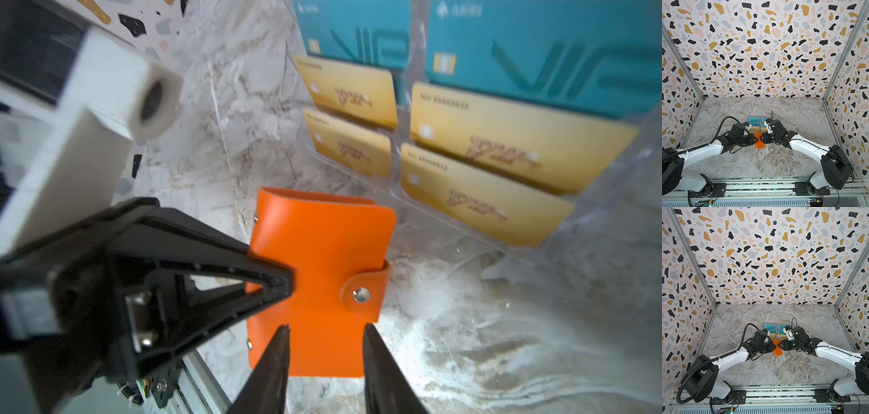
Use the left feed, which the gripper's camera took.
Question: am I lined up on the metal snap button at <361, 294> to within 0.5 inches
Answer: nope

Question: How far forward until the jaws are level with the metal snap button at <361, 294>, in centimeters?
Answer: About 3.5 centimeters.

